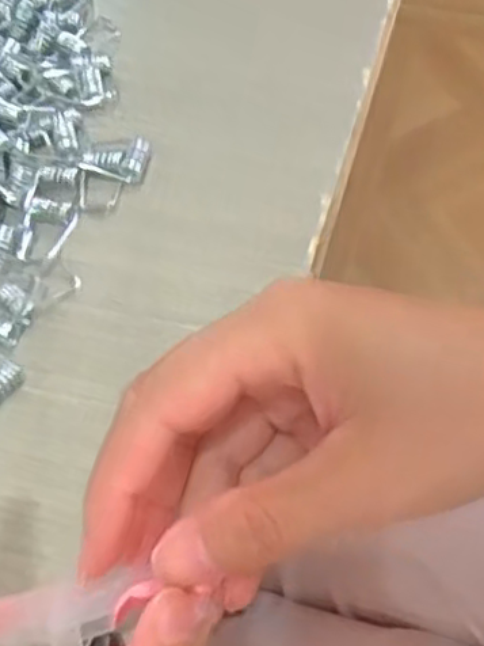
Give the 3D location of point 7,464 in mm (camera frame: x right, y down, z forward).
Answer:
(-66, 40, 251)

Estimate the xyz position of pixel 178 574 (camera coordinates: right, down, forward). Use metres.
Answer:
(-0.014, 0.056, 0.196)

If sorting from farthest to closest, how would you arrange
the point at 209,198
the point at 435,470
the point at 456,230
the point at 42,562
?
the point at 456,230
the point at 209,198
the point at 42,562
the point at 435,470

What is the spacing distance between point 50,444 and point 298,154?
12.5cm

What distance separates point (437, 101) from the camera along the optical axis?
3.942 feet

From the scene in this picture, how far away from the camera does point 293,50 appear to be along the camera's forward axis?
1.034 feet

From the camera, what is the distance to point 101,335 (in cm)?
26.6

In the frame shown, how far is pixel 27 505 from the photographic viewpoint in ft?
0.802

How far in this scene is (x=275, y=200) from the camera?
28.0 centimetres

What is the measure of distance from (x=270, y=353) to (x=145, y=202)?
0.115 m

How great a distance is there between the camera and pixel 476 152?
3.860ft

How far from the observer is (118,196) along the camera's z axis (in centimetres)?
29.0

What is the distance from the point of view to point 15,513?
24.4 cm

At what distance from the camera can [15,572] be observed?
9.29 inches

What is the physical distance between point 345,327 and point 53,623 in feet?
0.304

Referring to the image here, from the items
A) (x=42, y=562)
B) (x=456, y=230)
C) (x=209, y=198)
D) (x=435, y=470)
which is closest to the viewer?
(x=435, y=470)

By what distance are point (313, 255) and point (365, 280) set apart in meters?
0.784

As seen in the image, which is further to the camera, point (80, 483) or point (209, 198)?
point (209, 198)

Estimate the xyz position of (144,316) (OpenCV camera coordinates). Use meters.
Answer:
(-0.029, -0.002, 0.267)

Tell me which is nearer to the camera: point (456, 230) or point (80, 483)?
point (80, 483)

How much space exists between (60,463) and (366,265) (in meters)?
0.831

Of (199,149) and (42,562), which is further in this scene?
(199,149)

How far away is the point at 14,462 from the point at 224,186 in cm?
10.9
